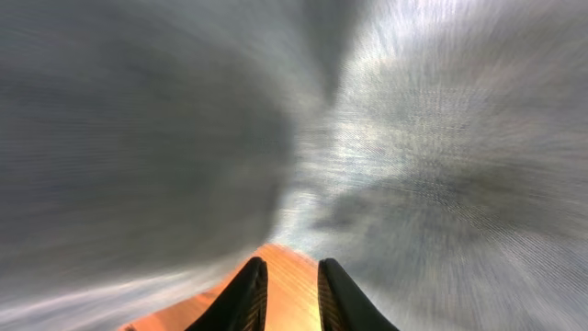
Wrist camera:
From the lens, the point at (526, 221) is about 4.3 inches away.
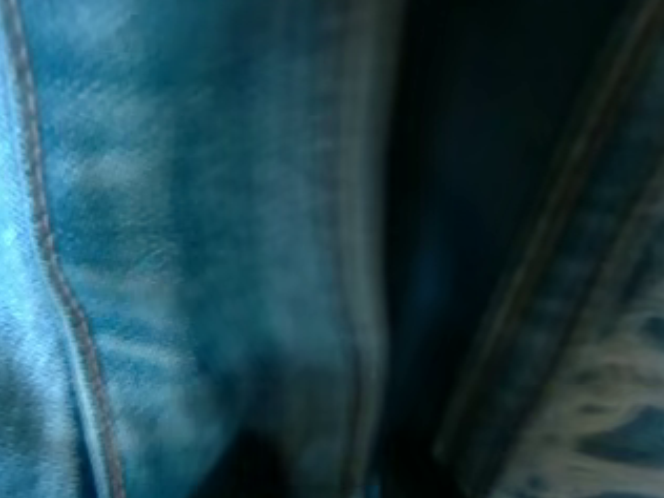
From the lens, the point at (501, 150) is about 3.6 inches away.
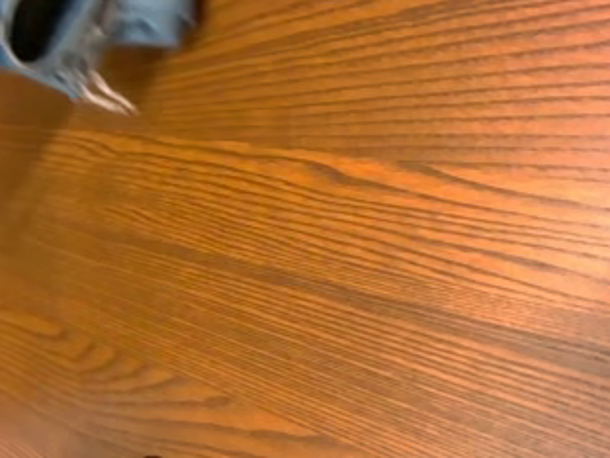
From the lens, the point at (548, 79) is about 11.8 inches away.
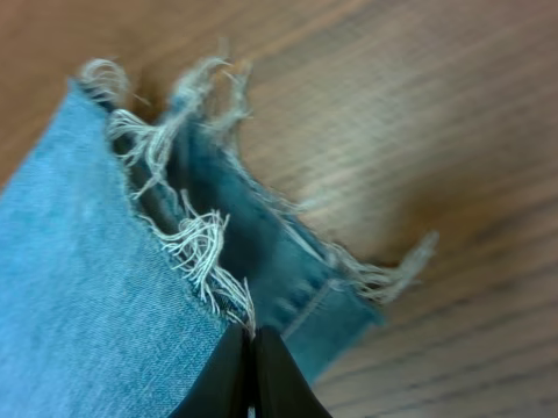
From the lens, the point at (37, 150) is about 7.3 inches away.
